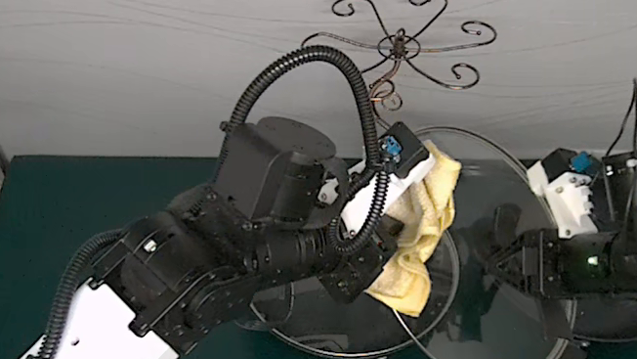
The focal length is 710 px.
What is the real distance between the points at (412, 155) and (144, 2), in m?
0.652
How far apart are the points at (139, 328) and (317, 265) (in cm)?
15.7
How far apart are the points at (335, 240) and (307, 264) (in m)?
0.029
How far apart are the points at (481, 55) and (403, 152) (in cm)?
47.0
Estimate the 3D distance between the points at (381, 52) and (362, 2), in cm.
11.1
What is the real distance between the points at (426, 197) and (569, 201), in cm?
19.3
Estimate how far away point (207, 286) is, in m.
0.446
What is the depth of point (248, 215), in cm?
46.6
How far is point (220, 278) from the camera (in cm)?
44.4
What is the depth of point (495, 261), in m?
0.752
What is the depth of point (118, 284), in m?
0.462
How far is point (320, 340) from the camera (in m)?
1.129
